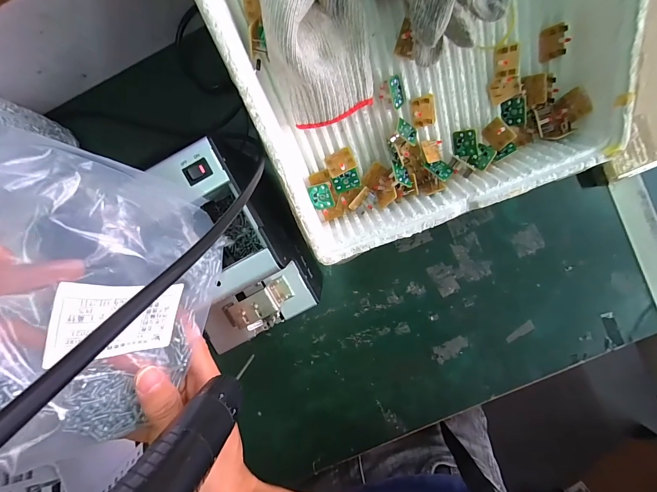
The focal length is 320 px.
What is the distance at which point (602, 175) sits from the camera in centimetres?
36.8

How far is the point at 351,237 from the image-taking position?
34.6 centimetres

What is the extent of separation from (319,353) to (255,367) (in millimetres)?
90

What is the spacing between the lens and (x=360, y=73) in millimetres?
297

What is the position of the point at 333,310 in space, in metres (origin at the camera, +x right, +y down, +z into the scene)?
(0.006, 0.085, 0.418)

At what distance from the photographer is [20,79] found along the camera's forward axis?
1.113 ft

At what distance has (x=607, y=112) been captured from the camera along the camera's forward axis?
0.995 feet

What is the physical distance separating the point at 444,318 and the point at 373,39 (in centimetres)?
32.5

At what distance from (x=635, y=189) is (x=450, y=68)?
0.871 ft

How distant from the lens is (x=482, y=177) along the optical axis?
0.342 metres

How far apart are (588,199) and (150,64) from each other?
1.860 feet

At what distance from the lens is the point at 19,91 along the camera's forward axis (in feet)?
1.154

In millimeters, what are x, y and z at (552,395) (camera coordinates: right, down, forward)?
(899, 600, 1294)

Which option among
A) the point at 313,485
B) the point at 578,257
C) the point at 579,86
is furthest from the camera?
the point at 313,485

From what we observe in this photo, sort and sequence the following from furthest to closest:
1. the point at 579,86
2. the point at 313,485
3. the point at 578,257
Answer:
the point at 313,485 > the point at 578,257 > the point at 579,86

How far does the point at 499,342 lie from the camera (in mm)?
413

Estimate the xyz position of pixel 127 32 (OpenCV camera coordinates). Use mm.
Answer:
(-213, -227, 342)

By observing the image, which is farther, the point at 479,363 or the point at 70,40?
the point at 479,363

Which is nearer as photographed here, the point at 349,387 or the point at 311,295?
the point at 311,295

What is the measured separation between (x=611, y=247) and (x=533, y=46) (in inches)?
9.96

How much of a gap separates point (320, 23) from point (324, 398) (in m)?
0.428

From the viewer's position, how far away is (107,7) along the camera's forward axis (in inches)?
12.08
